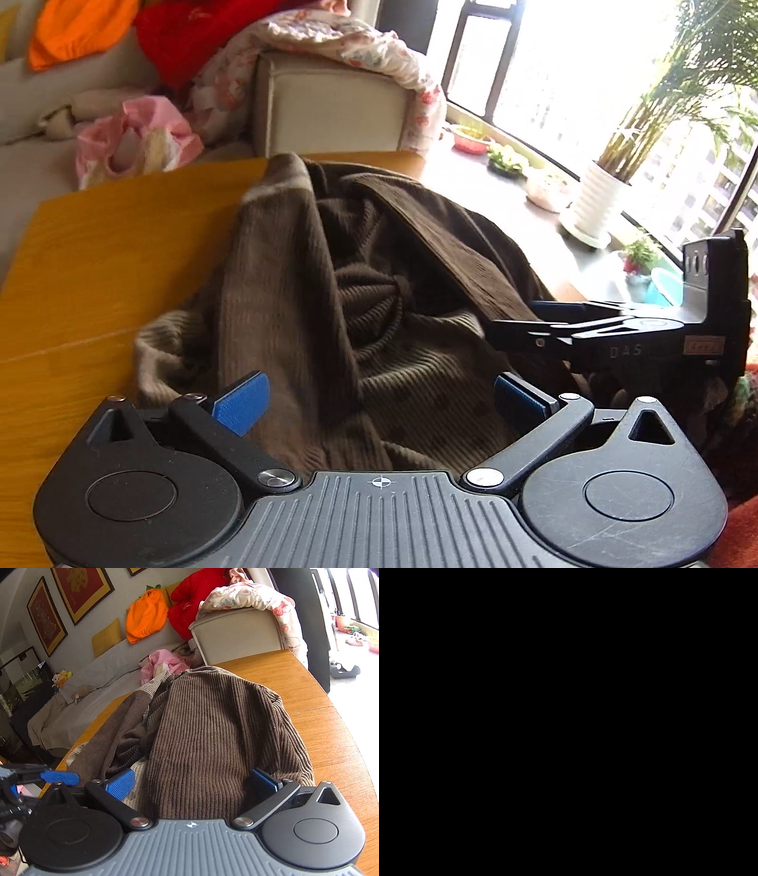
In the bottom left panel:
<question>What is the depth value of the red jacket at [196, 596]?
1: 232 centimetres
2: 70 centimetres
3: 38 centimetres
4: 127 centimetres</question>
<answer>2</answer>
<question>Does the beige sofa at [114, 662] fall at a range of less than 310 centimetres from the camera?
1: Yes
2: No</question>
<answer>1</answer>
<question>In this photo, does the orange cushion at [147, 617] lie less than 200 centimetres from the point the shot was taken from?
1: Yes
2: No</question>
<answer>1</answer>
